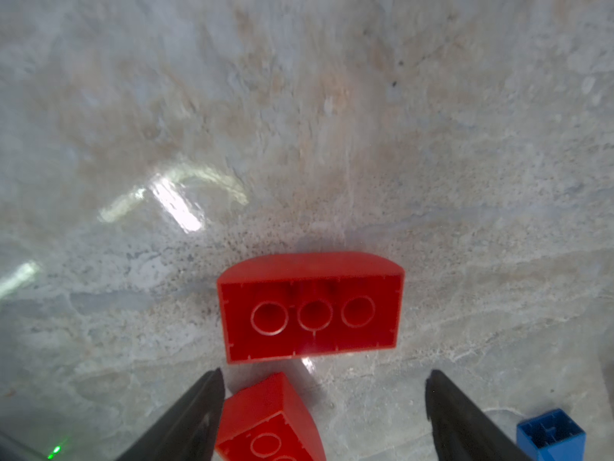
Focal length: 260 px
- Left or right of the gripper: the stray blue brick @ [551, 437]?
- right
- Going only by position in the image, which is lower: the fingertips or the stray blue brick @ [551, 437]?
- the stray blue brick @ [551, 437]
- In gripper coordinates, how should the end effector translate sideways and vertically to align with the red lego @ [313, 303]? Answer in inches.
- left by 0.2 inches; up by 1.0 inches
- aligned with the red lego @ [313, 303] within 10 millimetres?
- nope
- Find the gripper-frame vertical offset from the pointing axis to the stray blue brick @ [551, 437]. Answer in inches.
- down by 3.4 inches
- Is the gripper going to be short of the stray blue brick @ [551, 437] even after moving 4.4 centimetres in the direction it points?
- nope
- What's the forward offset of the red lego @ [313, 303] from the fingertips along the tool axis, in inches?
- about 0.4 inches
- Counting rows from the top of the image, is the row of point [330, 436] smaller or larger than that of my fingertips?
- larger
